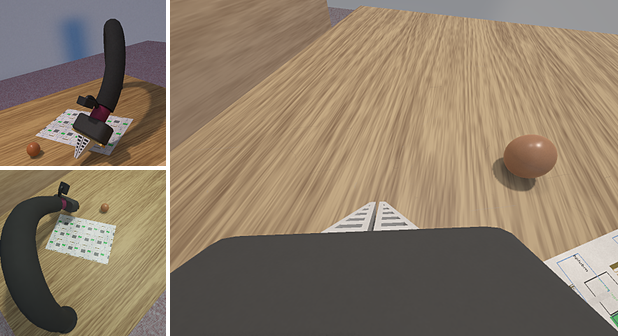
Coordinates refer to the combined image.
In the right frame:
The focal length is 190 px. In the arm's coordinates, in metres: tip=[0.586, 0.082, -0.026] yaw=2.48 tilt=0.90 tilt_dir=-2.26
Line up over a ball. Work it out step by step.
Ball: pixel (530, 156)
Going straight down, the gripper lands at: (378, 220)
Error right in the picture ≈ 0.134 m
Error up in the picture ≈ 0.042 m
Picture right, in the arm's axes = (cos(yaw), sin(yaw)) = (cos(2.48), sin(2.48)) = (-0.789, 0.614)
Picture up, in the arm's axes = (-sin(yaw), cos(yaw)) = (-0.614, -0.789)
Move = error right × picture right + error up × picture up = 0.134 × (-0.789, 0.614) + 0.042 × (-0.614, -0.789) = (-0.132, 0.049) m
Goal = tip + move = (0.586, 0.082) + (-0.132, 0.049) = (0.454, 0.131) m
Length of the move = √((-0.132)² + 0.049²) = 0.141 m
Already lined up (within 0.02 m)? 0.141 ≥ 0.02, so no
